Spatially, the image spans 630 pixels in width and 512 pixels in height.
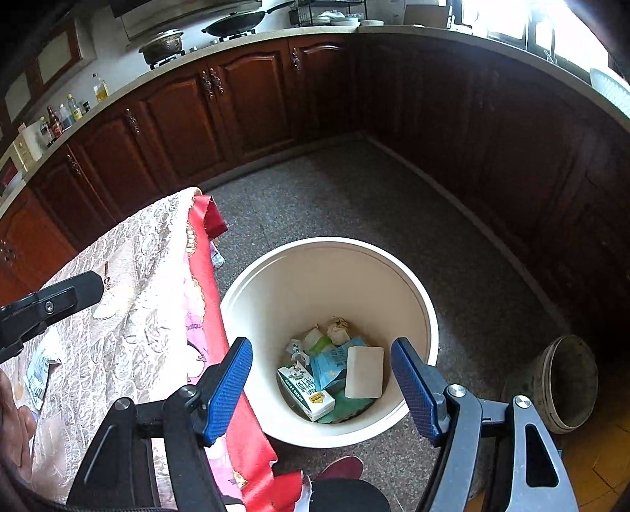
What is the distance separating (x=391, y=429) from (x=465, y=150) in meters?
0.962

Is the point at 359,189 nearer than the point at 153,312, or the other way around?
the point at 153,312

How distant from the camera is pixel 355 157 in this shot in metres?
1.276

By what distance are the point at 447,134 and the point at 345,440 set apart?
3.348ft

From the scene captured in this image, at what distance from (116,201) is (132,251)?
43.39 inches

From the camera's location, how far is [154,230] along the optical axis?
27.2 cm

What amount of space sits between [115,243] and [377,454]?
0.725 meters

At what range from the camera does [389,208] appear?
39.30 inches

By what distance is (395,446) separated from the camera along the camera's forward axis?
0.461 meters

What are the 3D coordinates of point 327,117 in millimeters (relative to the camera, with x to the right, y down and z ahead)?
(68, -789, 1225)

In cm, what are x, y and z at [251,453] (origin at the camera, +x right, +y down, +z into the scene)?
(-4.8, 14.5, 13.2)

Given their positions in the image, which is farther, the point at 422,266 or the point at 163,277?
the point at 422,266

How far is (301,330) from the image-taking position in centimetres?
46.3

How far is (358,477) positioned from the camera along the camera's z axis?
1.345ft

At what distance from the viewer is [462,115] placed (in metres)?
0.650

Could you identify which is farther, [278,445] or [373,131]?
[373,131]

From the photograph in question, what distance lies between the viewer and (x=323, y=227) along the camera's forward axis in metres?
0.976

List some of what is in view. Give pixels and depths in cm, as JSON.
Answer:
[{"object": "blue wrapper", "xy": [330, 365], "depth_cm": 39.3}, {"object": "white foam block", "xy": [364, 372], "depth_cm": 35.7}, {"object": "small milk carton", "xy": [306, 393], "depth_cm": 37.0}, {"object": "crumpled brown paper ball", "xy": [338, 329], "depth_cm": 44.4}, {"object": "cream bin", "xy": [429, 315], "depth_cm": 22.4}]
